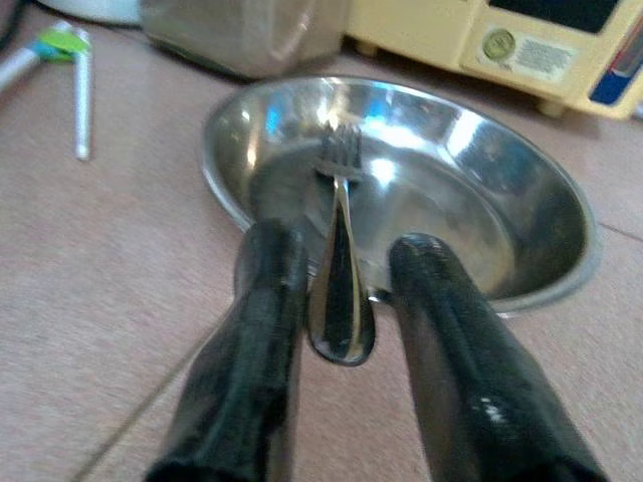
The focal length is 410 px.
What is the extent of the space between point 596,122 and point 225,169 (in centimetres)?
30.7

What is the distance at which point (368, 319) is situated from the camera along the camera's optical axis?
0.100 meters

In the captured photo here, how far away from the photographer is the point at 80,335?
0.125m

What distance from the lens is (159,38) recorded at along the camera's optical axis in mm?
259

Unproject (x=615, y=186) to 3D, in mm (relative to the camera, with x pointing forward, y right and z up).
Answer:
(255, 185, 35)

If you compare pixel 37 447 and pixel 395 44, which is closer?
pixel 37 447

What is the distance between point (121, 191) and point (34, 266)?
47 mm

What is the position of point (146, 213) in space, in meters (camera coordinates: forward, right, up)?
(0.166, -0.073, 0.012)

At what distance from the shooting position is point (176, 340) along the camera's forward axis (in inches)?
5.11

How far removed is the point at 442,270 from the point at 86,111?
0.202m

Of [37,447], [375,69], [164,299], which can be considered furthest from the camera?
[375,69]

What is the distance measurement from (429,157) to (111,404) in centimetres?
18.3

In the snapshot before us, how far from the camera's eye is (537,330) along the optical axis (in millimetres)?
160

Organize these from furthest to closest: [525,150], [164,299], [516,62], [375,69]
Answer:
[375,69] > [516,62] > [525,150] > [164,299]

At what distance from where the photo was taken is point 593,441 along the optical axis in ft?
0.427

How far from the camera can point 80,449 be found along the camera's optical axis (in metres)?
0.105

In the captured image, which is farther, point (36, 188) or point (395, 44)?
point (395, 44)

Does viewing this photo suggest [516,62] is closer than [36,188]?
No

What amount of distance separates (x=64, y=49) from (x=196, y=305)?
196 mm

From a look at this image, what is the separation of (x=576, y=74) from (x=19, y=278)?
0.320m

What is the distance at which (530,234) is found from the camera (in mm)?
183

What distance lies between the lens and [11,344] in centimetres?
12.0

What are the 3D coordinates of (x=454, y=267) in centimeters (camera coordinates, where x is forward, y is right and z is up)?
(8.5, 2.7, -0.6)
